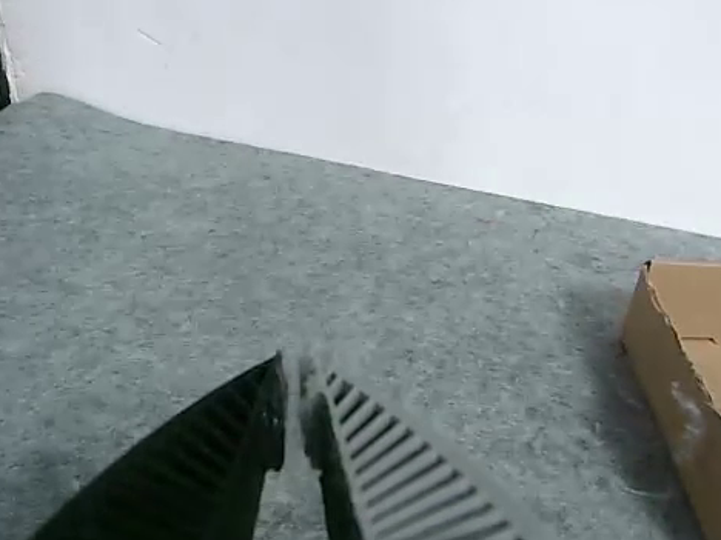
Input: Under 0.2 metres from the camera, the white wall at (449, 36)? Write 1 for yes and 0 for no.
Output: 0
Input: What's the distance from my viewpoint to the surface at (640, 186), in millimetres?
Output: 484
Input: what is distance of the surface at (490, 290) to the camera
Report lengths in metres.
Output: 0.424
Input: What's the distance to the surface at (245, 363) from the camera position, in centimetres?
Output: 36.1
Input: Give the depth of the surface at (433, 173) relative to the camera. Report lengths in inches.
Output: 20.6
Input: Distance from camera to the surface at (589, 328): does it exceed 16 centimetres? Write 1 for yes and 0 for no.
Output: 1
